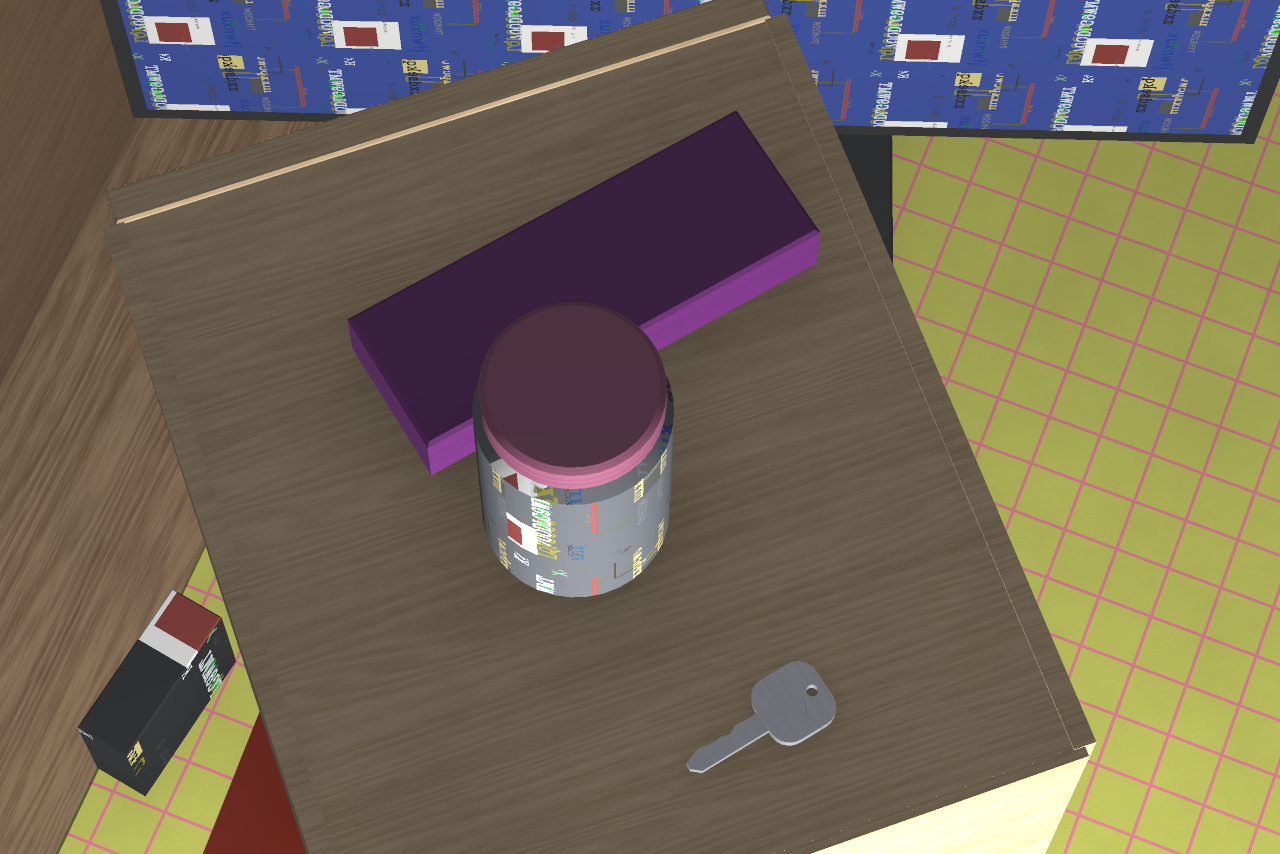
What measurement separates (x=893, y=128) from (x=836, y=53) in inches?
3.49

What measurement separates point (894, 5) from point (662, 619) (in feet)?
1.99

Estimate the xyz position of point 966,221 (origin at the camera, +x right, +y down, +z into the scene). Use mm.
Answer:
(178, -112, 1841)

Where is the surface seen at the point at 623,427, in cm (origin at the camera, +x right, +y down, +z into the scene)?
(-0.5, 0.0, 102.5)

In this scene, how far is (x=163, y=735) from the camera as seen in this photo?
1.69 meters

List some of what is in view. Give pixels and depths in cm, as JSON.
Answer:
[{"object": "key", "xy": [775, 714], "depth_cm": 110.5}, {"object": "jar", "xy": [574, 449], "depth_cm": 102.2}]

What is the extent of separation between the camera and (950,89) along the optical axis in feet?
5.67

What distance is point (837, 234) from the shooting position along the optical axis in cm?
117.4

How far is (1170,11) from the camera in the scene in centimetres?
164.9

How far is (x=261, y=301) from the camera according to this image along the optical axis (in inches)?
45.77

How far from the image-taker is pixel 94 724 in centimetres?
165.5

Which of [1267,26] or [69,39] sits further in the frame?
[69,39]

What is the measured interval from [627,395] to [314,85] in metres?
0.75

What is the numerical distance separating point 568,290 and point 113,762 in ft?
2.08

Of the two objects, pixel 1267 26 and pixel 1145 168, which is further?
pixel 1145 168

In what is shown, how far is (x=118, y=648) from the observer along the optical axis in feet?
7.95

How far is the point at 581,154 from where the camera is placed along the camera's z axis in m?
1.19
